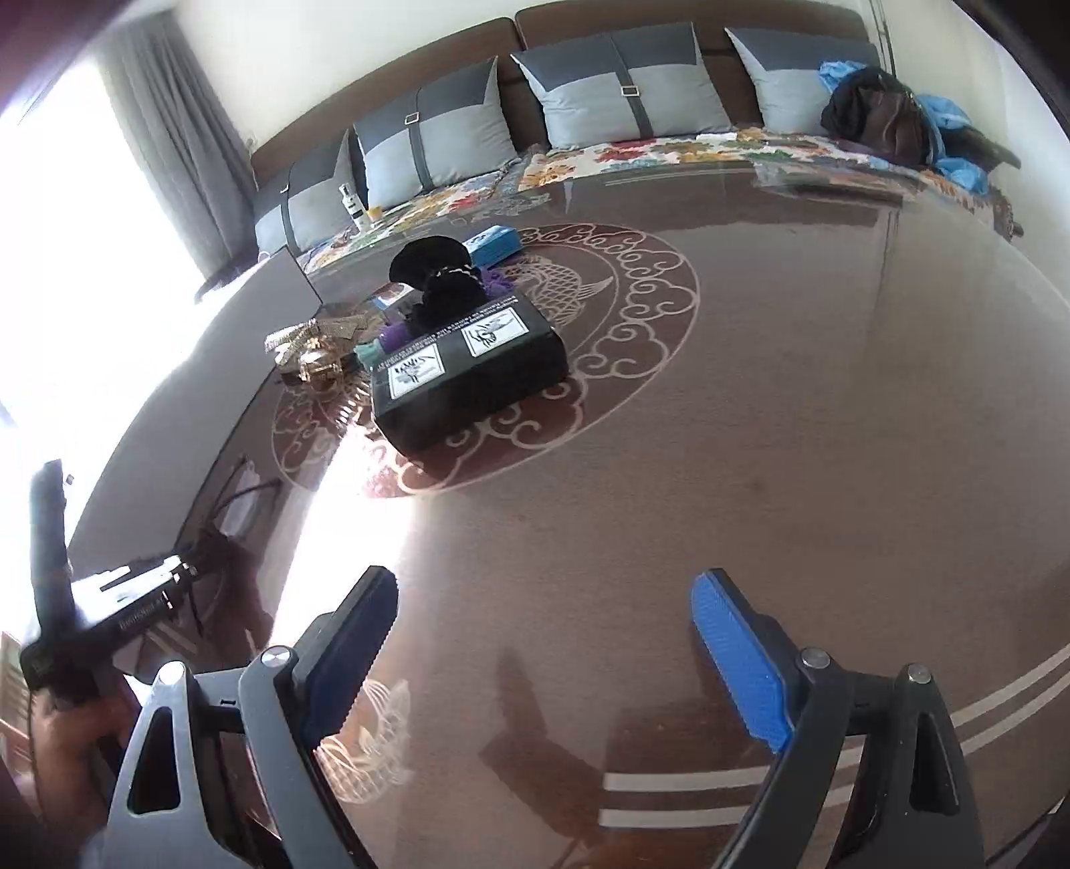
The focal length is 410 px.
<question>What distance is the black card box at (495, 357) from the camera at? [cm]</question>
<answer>19.7</answer>
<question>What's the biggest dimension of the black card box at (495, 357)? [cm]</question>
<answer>10.0</answer>
